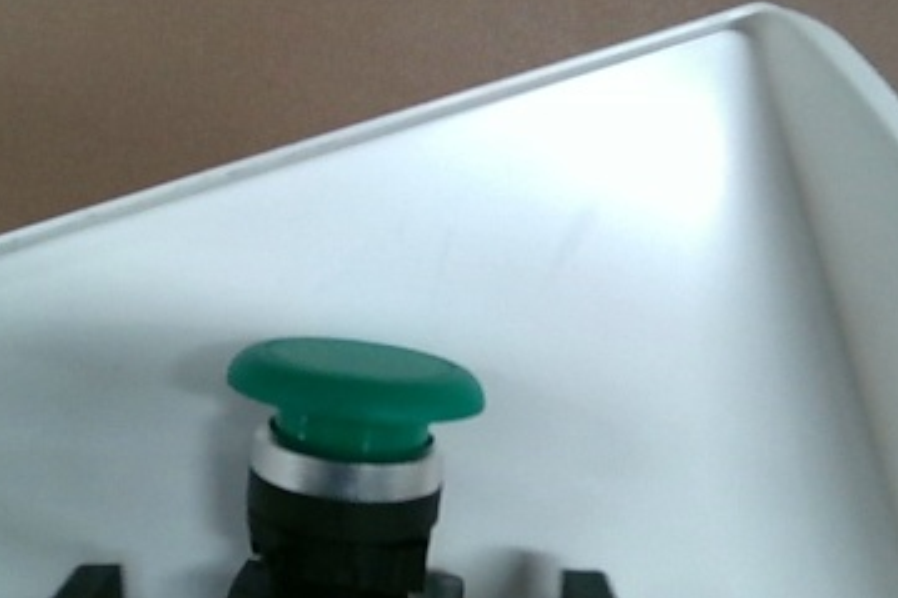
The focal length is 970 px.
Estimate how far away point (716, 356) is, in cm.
18.9
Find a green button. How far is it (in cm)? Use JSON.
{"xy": [353, 404], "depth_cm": 15.5}
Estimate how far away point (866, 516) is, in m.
0.189
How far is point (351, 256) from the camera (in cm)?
18.5
